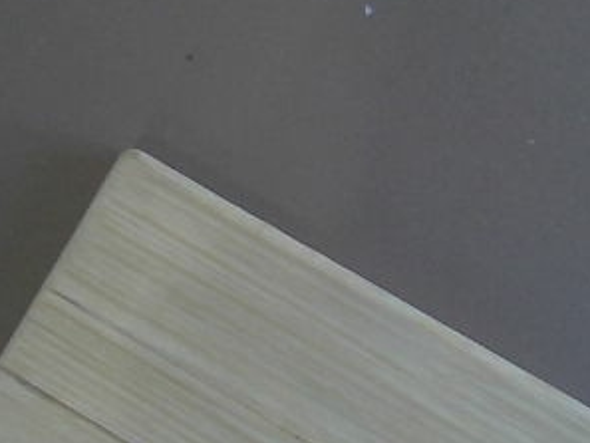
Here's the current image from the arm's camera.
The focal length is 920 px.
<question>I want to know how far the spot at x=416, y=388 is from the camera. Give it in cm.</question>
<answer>Roughly 22.0cm.</answer>
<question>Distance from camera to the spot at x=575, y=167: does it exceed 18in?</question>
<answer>No</answer>
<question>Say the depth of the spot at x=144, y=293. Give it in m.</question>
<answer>I'd estimate 0.229m.</answer>
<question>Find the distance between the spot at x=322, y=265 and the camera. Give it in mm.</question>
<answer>The depth is 226mm.</answer>
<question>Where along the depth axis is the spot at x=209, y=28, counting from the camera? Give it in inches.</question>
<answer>Close to 9.9in.</answer>
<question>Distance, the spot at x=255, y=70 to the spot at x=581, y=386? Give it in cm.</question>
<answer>Just about 11.9cm.</answer>
